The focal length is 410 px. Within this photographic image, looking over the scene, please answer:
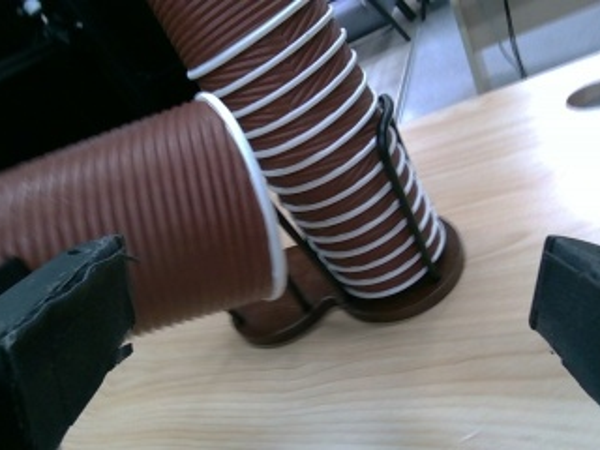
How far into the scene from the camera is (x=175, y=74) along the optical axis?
1432mm

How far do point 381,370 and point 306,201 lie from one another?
118 mm

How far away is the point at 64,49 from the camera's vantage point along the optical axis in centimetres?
121.2

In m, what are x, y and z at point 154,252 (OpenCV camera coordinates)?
(-0.047, 0.009, 0.131)

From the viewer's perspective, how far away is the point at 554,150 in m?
0.336

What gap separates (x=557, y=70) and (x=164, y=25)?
41.5 centimetres

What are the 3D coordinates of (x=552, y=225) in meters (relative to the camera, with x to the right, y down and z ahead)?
(0.174, 0.001, 0.280)

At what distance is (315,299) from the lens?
0.325 m

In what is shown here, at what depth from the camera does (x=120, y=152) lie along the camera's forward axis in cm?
13.6

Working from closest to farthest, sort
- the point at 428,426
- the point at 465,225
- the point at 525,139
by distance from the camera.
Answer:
the point at 428,426, the point at 465,225, the point at 525,139

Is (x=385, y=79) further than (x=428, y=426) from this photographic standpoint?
Yes

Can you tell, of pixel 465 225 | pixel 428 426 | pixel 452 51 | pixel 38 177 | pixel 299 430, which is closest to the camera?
pixel 38 177

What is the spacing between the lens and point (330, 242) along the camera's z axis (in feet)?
0.860

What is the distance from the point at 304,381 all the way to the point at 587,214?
0.223m

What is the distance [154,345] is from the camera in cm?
41.1

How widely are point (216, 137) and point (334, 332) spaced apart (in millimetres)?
209

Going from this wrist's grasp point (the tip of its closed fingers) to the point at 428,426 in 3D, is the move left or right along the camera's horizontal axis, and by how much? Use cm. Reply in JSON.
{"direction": "right", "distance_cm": 6.1}

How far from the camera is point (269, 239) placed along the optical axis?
14.0cm

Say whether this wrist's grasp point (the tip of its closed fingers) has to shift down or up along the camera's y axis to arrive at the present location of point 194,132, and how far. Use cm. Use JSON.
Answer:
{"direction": "up", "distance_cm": 3.8}

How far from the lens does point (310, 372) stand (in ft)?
0.945

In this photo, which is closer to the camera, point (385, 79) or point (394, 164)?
point (394, 164)

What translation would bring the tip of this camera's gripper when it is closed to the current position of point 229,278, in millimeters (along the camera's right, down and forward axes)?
(-32, 12, 30)

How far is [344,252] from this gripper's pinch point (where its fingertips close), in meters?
0.155

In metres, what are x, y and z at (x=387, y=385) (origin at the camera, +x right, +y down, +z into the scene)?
(0.053, 0.099, 0.250)

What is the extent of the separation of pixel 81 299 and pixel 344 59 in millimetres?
188

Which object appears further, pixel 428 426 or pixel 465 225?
pixel 465 225

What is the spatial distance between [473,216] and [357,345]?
0.140 meters
